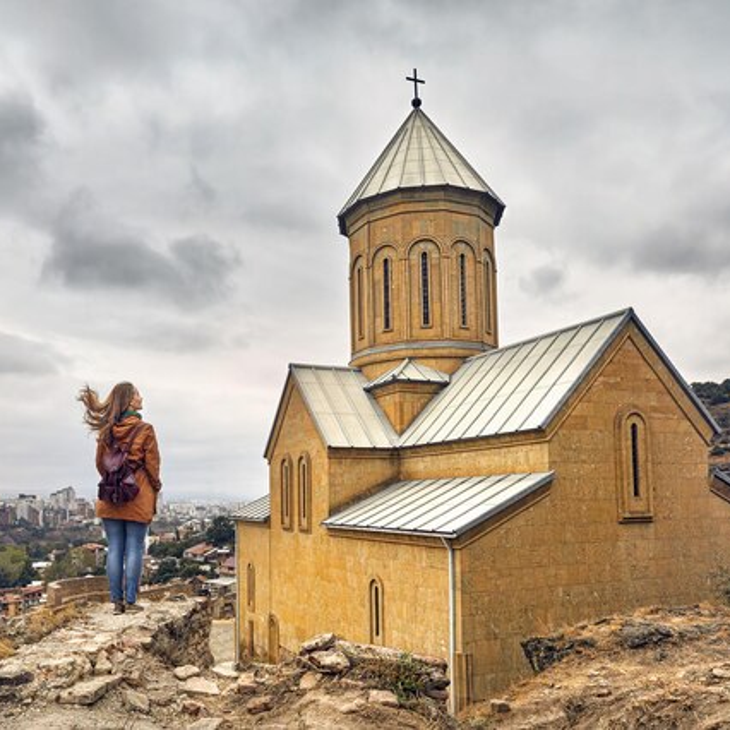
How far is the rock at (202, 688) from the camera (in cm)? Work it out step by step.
Edge pixels: (179, 684), (220, 690)
True span ≈ 35.7 cm
Span in pixels = √((220 − 179)² + (690 − 684)²) = 41 px
Focal length ≈ 750 px
Depth = focal length × true span / span in pixels = 750 × 35.7 / 41 = 653.0 cm
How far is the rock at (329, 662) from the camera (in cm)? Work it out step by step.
Edge pixels: (308, 661), (350, 661)
True span ≈ 35.0 cm
Span in pixels = 350 − 308 = 42 px
Depth = focal length × true span / span in pixels = 750 × 35.0 / 42 = 625.0 cm
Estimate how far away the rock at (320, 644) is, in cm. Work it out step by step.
Edge pixels: (300, 647), (336, 639)
True span ≈ 32.6 cm
Span in pixels = √((336 − 300)² + (647 − 639)²) = 37 px
Depth = focal length × true span / span in pixels = 750 × 32.6 / 37 = 660.8 cm
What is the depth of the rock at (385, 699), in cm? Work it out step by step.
Edge pixels: (367, 694), (400, 701)
True span ≈ 25.6 cm
Span in pixels = √((400 − 367)² + (701 − 694)²) = 34 px
Depth = focal length × true span / span in pixels = 750 × 25.6 / 34 = 564.7 cm
